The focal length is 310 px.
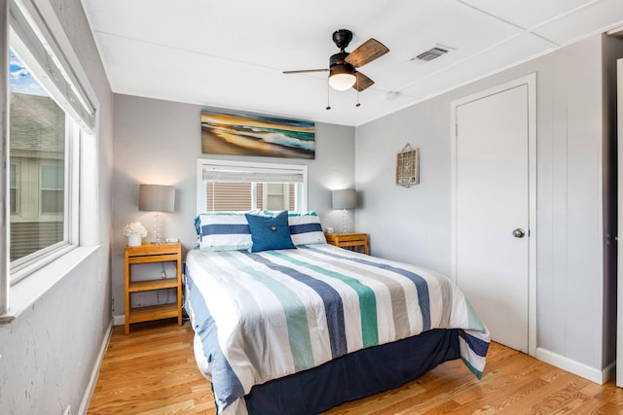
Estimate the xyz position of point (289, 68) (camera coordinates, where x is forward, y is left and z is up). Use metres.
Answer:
(2.69, 0.19, 1.19)

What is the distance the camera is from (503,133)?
2.68 m

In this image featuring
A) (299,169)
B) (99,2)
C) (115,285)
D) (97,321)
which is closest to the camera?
(99,2)

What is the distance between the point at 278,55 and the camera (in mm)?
2461

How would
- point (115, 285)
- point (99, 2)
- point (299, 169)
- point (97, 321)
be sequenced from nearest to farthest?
point (99, 2) < point (97, 321) < point (115, 285) < point (299, 169)

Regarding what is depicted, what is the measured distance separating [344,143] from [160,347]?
10.8 feet

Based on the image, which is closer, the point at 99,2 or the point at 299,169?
the point at 99,2

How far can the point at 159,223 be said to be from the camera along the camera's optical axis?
11.1 feet

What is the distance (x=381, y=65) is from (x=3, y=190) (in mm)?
2587

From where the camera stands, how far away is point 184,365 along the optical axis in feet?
7.64

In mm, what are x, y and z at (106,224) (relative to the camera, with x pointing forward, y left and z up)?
(2746, 1793, -153)

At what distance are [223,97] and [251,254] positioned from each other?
1.72 metres

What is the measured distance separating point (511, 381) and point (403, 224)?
1.90 metres

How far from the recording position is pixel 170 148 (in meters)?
3.46

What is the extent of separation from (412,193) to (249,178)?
1.95m

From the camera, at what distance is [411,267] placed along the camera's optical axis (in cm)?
234

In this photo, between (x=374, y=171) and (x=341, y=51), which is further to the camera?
(x=374, y=171)

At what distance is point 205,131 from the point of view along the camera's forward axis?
11.9 feet

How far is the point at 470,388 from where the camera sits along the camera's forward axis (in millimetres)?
2041

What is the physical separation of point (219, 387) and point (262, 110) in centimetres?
315

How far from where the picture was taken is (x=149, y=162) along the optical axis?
3.36 metres

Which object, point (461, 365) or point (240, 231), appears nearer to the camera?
point (461, 365)

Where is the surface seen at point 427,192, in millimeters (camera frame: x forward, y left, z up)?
(3412, -1265, 159)
